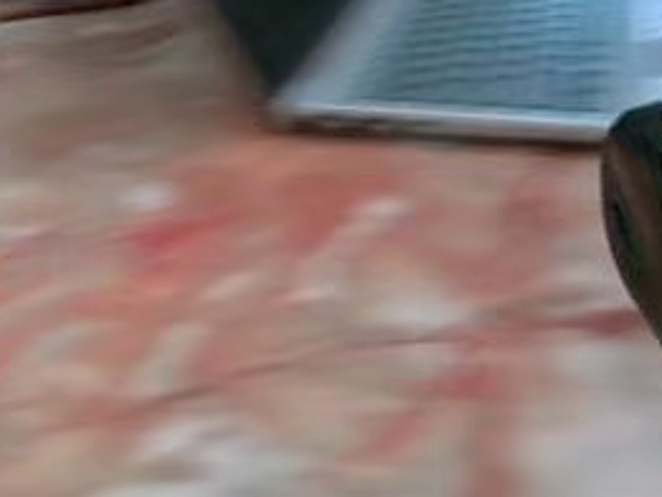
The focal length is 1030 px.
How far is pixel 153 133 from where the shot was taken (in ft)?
1.528

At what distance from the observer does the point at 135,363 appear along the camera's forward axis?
1.029 ft

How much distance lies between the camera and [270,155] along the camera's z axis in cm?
43.9

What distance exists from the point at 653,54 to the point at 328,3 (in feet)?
0.525

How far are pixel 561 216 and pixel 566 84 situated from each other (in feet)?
0.315

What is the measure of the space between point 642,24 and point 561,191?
0.517ft

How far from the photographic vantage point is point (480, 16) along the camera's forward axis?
539 millimetres

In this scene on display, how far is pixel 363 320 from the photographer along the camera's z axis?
330mm

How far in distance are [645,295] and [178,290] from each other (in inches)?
10.32

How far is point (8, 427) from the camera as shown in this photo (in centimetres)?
29.0

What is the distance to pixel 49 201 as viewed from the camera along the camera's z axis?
1.353 feet

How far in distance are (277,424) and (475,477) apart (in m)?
0.054

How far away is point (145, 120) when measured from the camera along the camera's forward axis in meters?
0.481

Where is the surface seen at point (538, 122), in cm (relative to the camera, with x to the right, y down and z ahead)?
(8.0, -5.1, 42.7)

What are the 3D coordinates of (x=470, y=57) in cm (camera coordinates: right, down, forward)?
(6.2, -8.9, 49.1)

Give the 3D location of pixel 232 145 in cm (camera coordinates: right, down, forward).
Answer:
(-4.5, -4.5, 44.9)

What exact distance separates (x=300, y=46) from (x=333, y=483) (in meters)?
0.275

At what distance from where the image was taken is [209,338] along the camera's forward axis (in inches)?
12.77
